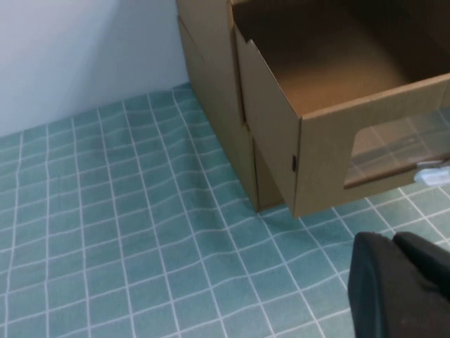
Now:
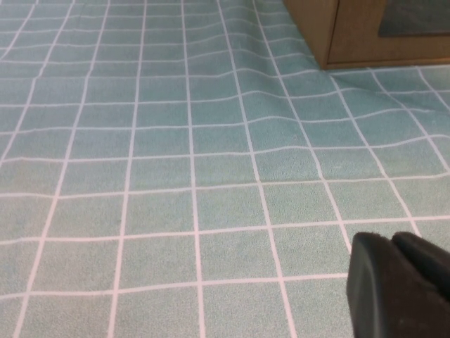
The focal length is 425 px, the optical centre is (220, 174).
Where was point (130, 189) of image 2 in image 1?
out of view
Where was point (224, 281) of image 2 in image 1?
out of view
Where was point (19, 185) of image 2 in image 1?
out of view
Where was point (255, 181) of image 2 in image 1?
out of view
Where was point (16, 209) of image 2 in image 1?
out of view
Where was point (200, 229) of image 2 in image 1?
out of view
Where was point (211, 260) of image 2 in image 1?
out of view
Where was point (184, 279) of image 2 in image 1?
out of view
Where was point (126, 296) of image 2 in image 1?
out of view
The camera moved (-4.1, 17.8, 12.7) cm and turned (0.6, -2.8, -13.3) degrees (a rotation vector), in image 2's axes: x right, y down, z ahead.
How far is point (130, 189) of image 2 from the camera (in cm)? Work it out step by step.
In image 1: out of view, so can't triangulate
Estimated depth ≈ 16.7 cm
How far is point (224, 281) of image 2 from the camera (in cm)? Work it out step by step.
In image 1: out of view, so can't triangulate
Estimated depth ≈ 13.5 cm
